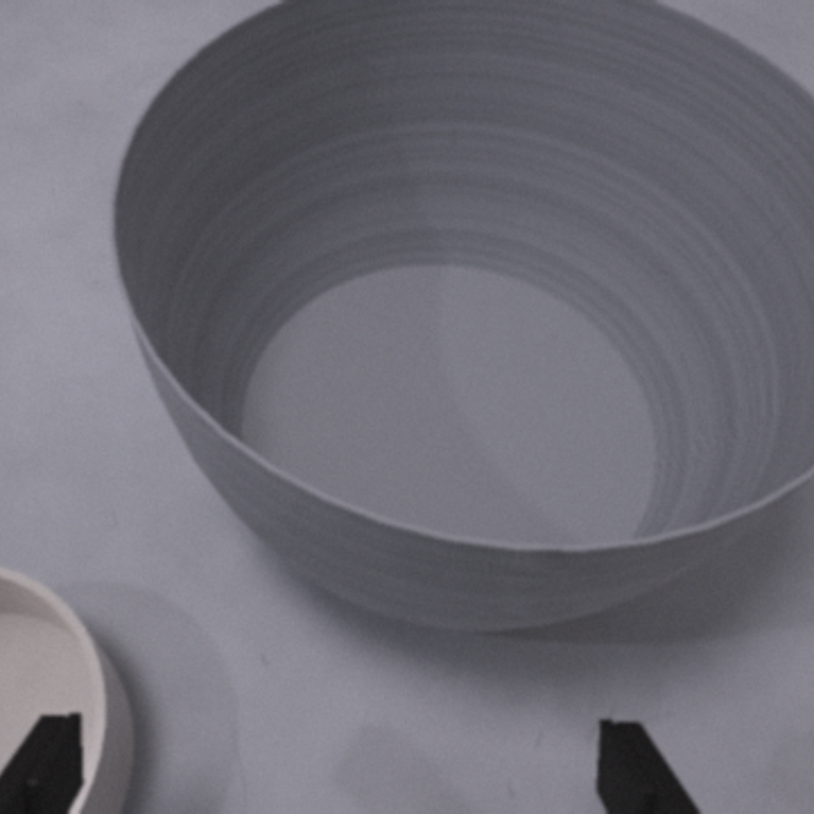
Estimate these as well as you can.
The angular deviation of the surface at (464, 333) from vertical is 90 degrees.
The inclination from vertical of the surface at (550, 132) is 10 degrees.
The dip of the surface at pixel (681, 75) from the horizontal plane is 88 degrees.
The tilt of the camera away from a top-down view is 33 degrees.
